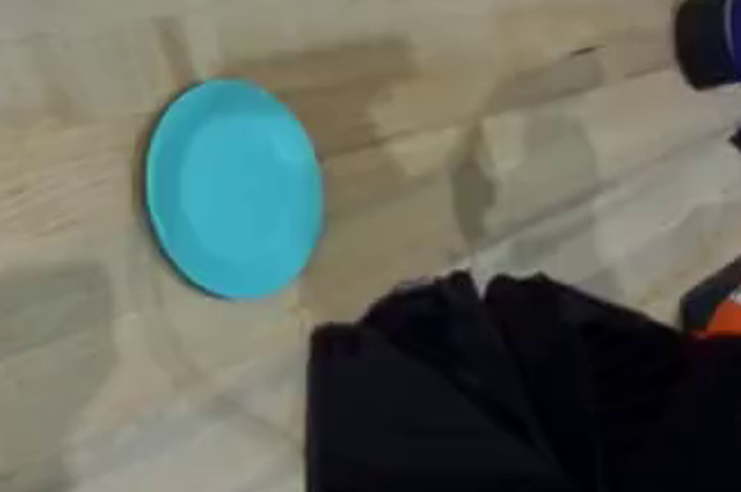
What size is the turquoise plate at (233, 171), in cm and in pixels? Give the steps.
Physical size ≈ 11.4 cm
Opposite edges: (234, 80), (234, 297)
Apparent size = 297 - 80 = 217 px
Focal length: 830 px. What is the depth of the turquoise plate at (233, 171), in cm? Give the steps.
Depth = focal length × physical size / apparent size = 830 × 11.4 / 217 = 43.6 cm
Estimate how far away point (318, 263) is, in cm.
47.5
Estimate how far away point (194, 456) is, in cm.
40.9
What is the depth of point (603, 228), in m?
0.70
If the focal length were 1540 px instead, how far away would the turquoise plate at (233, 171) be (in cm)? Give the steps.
Depth = focal length × physical size / apparent size = 1540 × 11.4 / 217 = 80.9 cm
